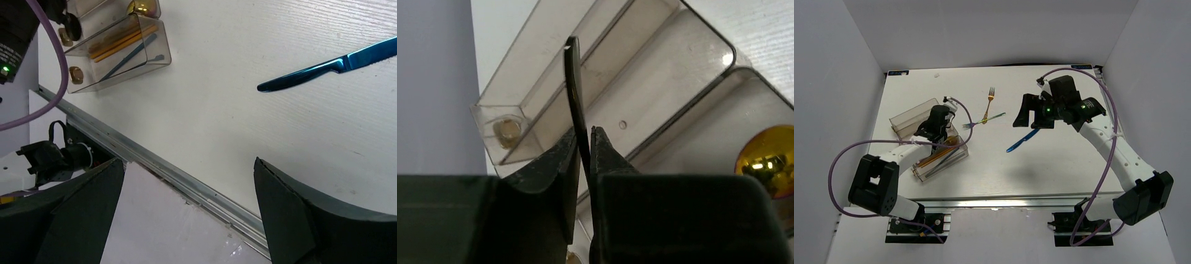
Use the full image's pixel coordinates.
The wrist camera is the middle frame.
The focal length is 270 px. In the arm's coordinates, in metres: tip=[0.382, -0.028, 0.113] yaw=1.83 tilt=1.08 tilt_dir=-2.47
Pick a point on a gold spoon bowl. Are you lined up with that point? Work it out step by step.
Gold spoon bowl: at (778, 157)
Spot straight below the gripper: (661, 126)
Gap right in the image ~ 0.085 m
Gap up in the image ~ -0.018 m
Image right, in the arm's axes = (cos(yaw), sin(yaw)) = (cos(1.83), sin(1.83)) = (-0.256, 0.967)
Image up, in the arm's axes = (-sin(yaw), cos(yaw)) = (-0.967, -0.256)
Move = gap right * image right + gap up * image up = 0.085 * (-0.256, 0.967) + (-0.018) * (-0.967, -0.256) = (-0.004, 0.087) m
New position = tip + move = (0.382, -0.028) + (-0.004, 0.087) = (0.378, 0.059) m
Length of the move = sqrt((-0.004)**2 + 0.087**2) = 0.087 m
Lined up (within 0.02 m)? 0.087 >= 0.02, so no
